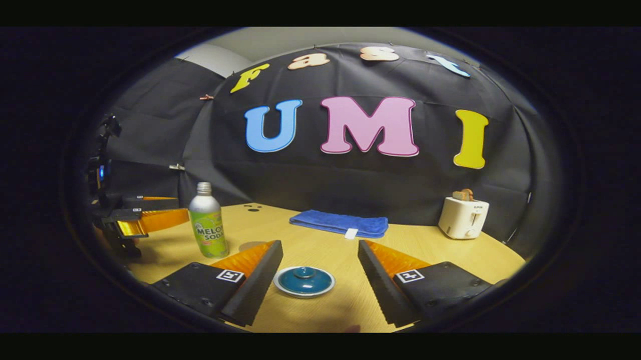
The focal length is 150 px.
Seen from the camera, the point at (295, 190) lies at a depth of 668 mm.
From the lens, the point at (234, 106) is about 630 mm away.
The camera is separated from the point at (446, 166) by 381 mm.
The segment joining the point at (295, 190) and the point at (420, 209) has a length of 537 mm.
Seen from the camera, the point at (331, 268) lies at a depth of 269 mm.
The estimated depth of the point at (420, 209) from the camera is 477 mm.
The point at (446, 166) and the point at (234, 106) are 1110 mm apart.
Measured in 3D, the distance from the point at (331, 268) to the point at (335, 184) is 383 mm.
